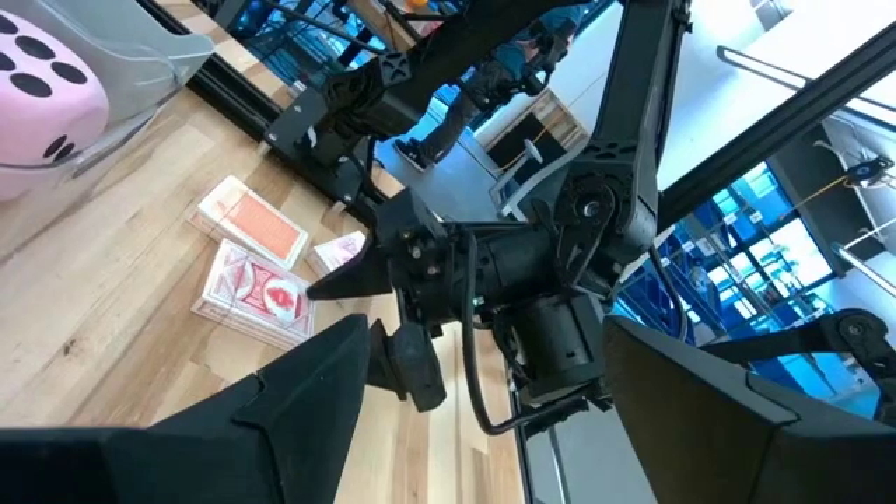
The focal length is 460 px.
What distance separates the pink die at <53, 102> from the camera in millimeters?

about 244mm

in gripper-cam coordinates, is the pink die at <53, 102> an up move or a down move?

up

Which way to the pink die at <53, 102> from the tool tip, left or right?

left

